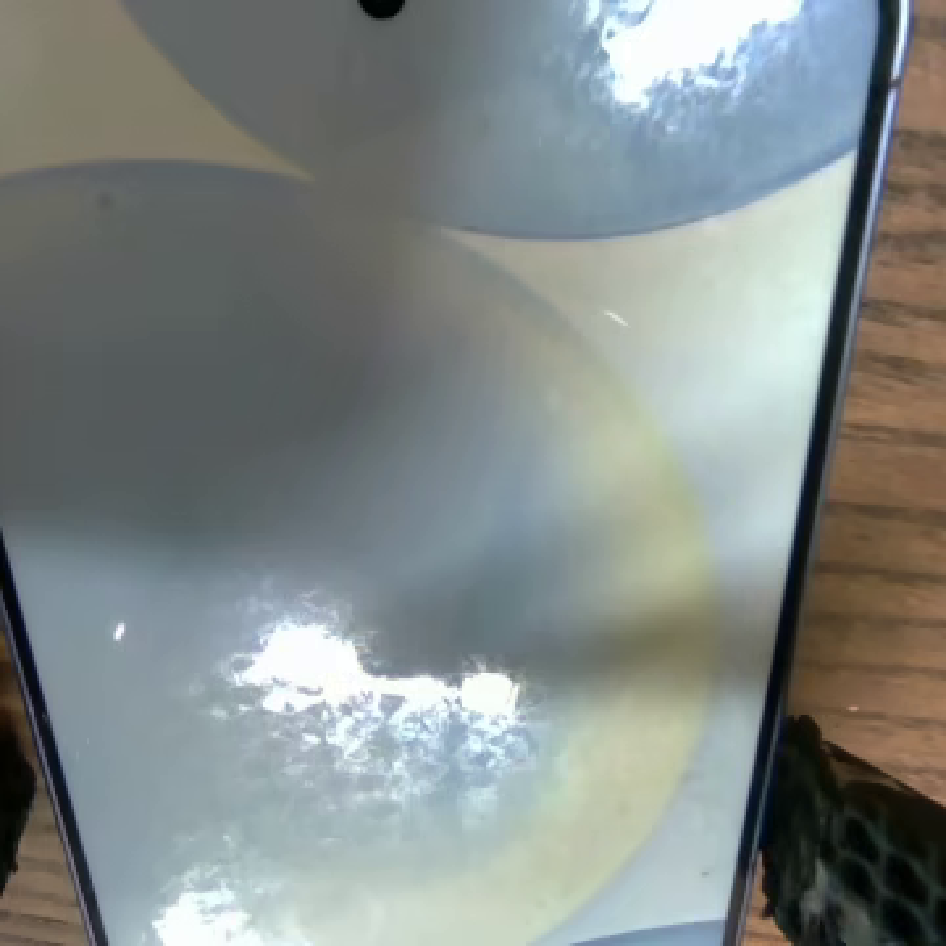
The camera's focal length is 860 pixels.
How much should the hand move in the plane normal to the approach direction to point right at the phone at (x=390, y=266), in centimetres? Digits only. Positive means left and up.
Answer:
+0.0, +5.6
